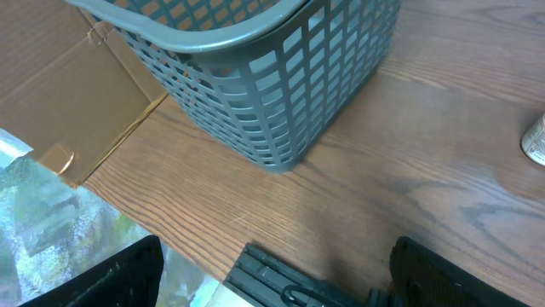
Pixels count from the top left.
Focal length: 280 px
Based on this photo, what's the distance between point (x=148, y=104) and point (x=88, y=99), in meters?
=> 0.118 m
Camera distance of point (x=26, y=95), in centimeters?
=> 40.9 cm
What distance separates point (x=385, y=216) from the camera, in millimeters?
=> 376 mm
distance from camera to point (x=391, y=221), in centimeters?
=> 37.1 cm
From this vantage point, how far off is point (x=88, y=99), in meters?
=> 0.480 m
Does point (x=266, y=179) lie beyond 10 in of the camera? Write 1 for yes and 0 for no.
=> 1
